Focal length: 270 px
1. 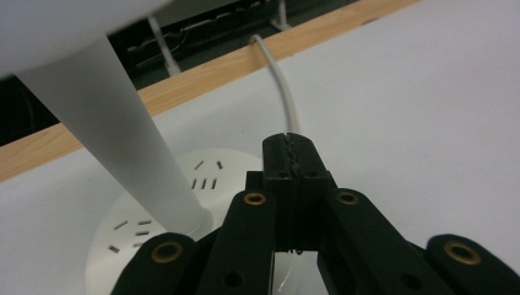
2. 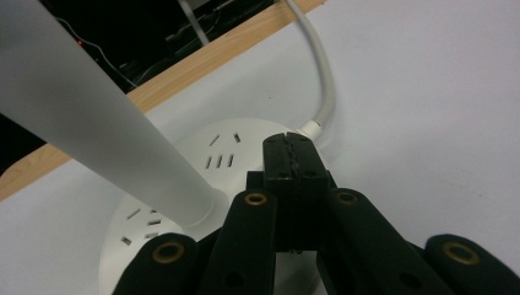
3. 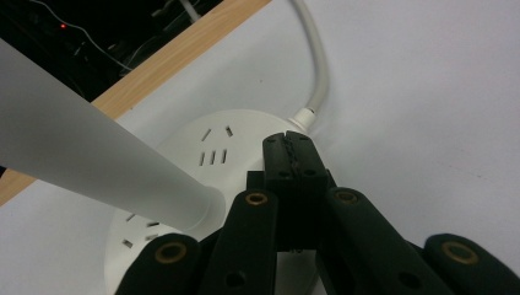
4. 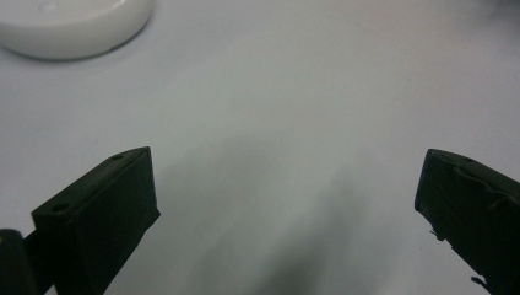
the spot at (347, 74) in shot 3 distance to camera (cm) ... 16.3
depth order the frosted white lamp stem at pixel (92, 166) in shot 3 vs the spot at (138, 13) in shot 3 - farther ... spot at (138, 13) in shot 3
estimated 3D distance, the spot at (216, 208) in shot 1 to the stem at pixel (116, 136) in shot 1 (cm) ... 7.7
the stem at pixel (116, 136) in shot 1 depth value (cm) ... 8.2
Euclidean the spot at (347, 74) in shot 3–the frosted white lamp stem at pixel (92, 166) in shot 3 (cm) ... 14.4
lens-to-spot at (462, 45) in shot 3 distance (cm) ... 14.3
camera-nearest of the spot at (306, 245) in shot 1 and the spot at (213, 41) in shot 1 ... spot at (306, 245) in shot 1
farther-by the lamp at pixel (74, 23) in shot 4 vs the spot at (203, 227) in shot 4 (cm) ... 3.3
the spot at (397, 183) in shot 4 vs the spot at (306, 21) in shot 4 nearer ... spot at (397, 183) in shot 4
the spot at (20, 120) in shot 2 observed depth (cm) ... 6.1
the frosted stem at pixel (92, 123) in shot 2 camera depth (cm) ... 6.7
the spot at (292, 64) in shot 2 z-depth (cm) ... 21.1
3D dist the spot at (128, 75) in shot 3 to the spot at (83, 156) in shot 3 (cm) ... 28.1
